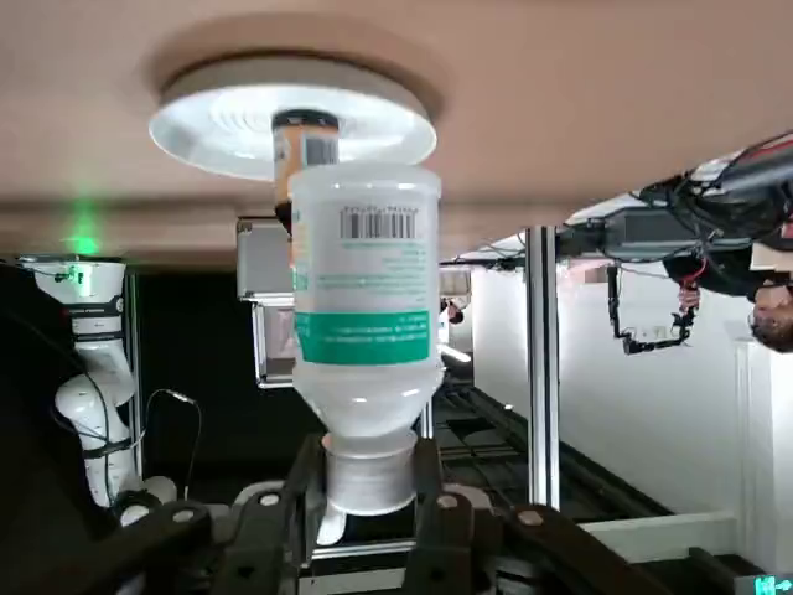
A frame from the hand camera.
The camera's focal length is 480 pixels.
Q1. I'm trying to figure out which is smaller in real life, the white hydrogen peroxide bottle or the green label. Which is it?
A1. The green label

Q2. Picture-wise, is the white hydrogen peroxide bottle up or down from the green label?
A2. Up

